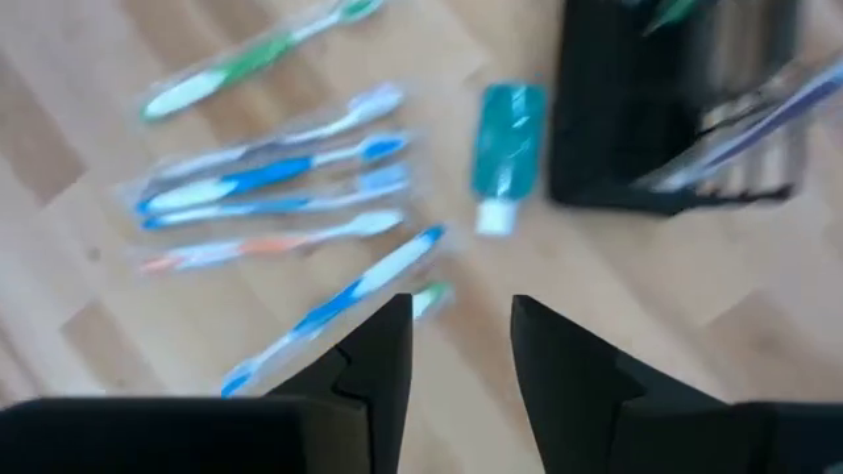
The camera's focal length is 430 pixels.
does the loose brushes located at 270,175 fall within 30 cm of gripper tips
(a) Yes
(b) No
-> (a)
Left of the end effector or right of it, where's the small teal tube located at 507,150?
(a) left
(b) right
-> (b)
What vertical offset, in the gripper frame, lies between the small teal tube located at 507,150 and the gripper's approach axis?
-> 1.4 cm up
